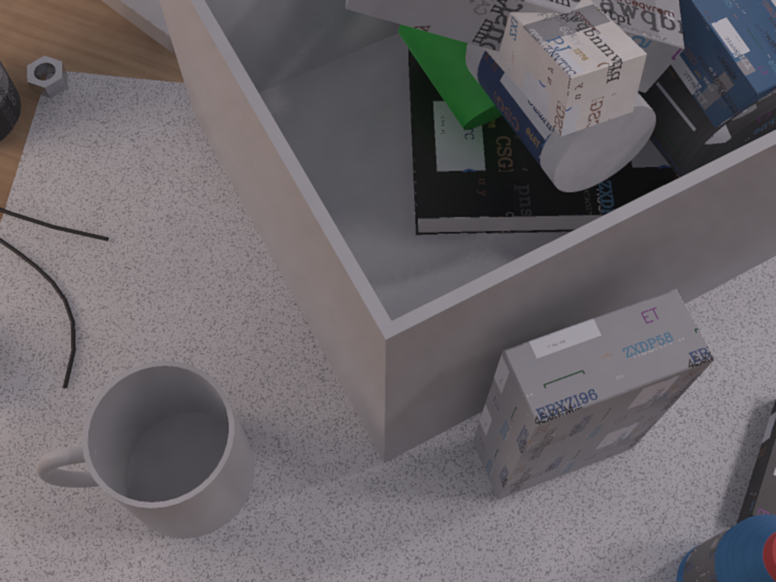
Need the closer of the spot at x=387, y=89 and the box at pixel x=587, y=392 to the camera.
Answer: box at pixel x=587, y=392
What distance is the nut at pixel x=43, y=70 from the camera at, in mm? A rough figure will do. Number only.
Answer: 734
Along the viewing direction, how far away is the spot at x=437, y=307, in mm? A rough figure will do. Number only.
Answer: 424
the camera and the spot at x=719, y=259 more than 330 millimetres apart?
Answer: Yes.
